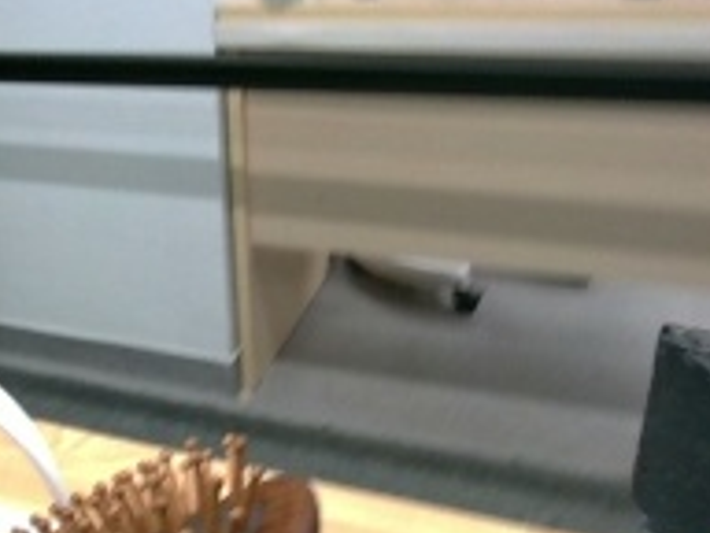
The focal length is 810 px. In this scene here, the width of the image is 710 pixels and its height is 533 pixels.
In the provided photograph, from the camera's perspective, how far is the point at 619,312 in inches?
75.90

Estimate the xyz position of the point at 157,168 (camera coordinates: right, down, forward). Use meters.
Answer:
(-0.355, -0.175, 1.412)

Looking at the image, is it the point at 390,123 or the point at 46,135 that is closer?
the point at 390,123

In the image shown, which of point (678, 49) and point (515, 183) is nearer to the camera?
point (678, 49)

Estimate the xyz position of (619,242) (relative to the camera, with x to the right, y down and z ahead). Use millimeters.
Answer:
(396, -34, 1322)

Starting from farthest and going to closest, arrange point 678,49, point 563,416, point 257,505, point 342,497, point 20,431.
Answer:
point 563,416, point 678,49, point 342,497, point 20,431, point 257,505

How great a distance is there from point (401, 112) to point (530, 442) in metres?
0.620

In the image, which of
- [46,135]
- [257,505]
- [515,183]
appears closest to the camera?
[257,505]

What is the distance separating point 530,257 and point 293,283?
0.583 m

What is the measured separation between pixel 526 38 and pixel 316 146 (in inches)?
14.52

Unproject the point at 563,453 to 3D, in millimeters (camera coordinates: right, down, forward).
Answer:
(351, 324, 1445)

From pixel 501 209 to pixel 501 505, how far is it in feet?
1.539

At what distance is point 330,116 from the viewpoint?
133.3 centimetres

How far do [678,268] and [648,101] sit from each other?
1.494 ft

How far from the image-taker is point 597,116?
4.081ft

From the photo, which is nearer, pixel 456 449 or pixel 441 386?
pixel 456 449

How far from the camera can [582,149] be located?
127.1 centimetres

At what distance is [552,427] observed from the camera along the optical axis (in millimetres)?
1511

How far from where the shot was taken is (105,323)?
157.5 centimetres

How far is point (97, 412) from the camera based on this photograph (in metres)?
1.489

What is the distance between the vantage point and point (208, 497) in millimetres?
160

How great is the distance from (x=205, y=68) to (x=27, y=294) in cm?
81.6

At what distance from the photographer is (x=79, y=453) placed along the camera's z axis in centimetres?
44.8
